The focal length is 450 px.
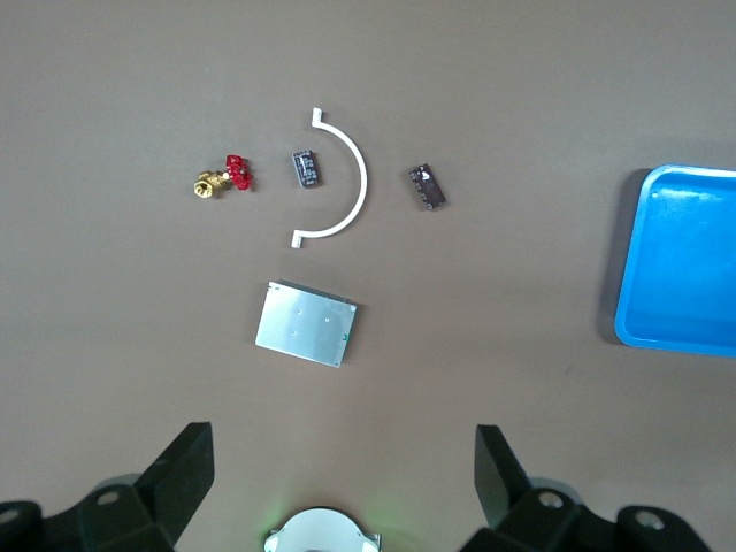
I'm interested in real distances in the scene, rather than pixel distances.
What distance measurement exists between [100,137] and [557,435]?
834 mm

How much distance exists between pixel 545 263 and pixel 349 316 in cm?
30.4

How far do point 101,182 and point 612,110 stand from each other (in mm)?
752

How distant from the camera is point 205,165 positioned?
0.653 m

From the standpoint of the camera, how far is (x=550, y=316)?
678mm

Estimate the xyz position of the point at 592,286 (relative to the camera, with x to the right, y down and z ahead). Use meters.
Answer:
(0.334, 0.009, 0.670)

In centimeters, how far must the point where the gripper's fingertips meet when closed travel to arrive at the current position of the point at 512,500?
6.9

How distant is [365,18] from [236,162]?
10.57 inches

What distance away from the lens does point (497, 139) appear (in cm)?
63.8

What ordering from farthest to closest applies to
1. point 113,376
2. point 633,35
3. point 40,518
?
point 113,376 > point 633,35 > point 40,518

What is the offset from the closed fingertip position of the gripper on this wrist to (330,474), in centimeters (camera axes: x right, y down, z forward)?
(-5.7, 25.5, 56.5)

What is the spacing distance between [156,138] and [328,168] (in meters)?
0.255

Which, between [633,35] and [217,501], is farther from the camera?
[217,501]

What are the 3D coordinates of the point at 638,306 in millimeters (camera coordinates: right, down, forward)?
(405, 39, 671)

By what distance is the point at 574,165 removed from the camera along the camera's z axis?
64.2cm

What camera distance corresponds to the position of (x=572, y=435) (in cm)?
70.9

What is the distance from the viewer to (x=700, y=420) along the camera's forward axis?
0.701m

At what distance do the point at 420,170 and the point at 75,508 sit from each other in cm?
58.1

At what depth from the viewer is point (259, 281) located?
0.679 m

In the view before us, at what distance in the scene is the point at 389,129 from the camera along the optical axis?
0.639 meters

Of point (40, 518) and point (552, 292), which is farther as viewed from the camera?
point (552, 292)

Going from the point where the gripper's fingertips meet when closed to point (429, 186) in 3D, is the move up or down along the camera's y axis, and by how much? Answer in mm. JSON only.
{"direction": "up", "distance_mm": 195}

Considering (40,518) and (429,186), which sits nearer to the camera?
(40,518)

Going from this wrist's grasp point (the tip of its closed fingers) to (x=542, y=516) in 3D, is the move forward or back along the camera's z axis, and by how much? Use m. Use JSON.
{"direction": "back", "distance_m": 0.066}

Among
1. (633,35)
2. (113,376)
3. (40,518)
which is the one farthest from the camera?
(113,376)

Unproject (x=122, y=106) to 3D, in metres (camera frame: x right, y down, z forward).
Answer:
(-0.362, -0.253, 0.641)

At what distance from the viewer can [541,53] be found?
618 mm
